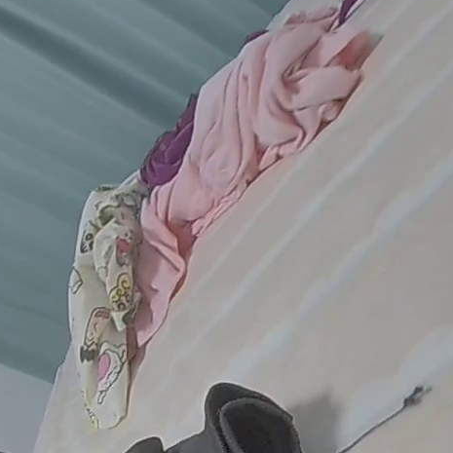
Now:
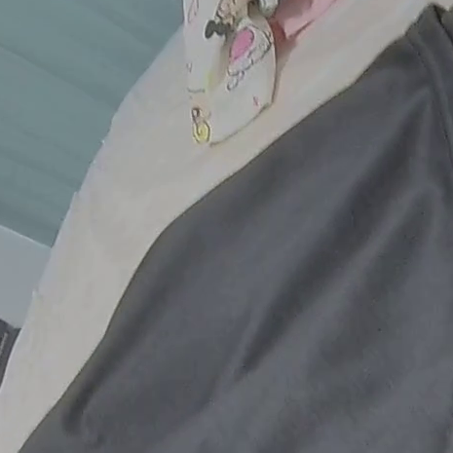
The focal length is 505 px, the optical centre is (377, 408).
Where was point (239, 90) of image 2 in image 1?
[104, 404]
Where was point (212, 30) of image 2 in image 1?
[84, 355]
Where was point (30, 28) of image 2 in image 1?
[15, 201]
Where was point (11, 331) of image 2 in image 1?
out of view
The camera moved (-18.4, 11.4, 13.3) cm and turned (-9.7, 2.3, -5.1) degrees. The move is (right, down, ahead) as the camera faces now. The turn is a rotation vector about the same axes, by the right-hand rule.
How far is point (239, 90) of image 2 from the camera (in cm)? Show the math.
Same point in image 1: (104, 404)
Lens distortion: too large to triangulate
Depth by eye ~ 30.6 cm
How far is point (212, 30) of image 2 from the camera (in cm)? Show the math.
Same point in image 1: (84, 355)
Lens distortion: too large to triangulate
Depth by eye ~ 29.6 cm
